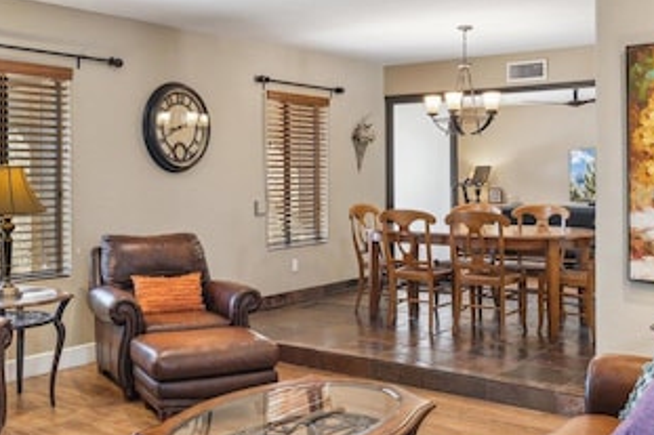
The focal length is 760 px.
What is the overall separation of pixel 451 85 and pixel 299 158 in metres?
1.89

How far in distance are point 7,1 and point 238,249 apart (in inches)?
114

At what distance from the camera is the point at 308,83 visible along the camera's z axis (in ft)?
24.3

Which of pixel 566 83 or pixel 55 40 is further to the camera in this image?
pixel 566 83

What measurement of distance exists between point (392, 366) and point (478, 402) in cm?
61

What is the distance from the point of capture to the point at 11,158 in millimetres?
4823

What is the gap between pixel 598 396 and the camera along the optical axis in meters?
2.99

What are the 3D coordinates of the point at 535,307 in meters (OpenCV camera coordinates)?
(1.94, 0.84, 7.55)

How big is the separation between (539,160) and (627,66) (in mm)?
7145

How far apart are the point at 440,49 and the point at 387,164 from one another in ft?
5.23

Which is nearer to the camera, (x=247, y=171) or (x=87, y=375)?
(x=87, y=375)

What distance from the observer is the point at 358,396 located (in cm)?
314

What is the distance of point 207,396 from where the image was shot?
422 cm

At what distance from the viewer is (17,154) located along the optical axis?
4.86 m

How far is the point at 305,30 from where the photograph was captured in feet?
20.7

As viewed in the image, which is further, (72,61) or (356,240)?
(356,240)

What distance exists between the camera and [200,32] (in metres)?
6.19

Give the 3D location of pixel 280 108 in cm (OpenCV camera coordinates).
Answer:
(-44, -103, 711)

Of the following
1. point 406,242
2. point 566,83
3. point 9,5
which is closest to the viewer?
point 9,5

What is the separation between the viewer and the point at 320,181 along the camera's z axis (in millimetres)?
7679

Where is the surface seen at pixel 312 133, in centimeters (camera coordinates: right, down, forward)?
(-16, -84, 753)

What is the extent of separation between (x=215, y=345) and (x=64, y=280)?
1522mm

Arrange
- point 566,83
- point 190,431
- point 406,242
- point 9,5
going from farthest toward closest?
point 566,83
point 406,242
point 9,5
point 190,431
